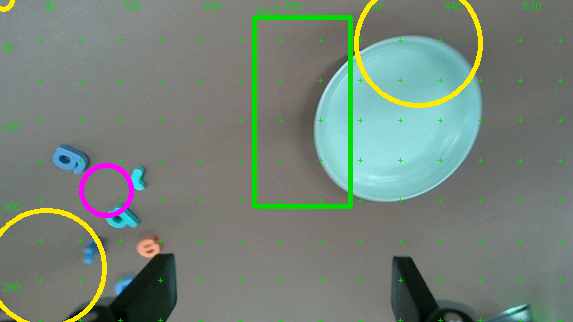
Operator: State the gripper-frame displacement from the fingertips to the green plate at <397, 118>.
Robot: right 0.117 m, up 0.039 m and forward 0.290 m
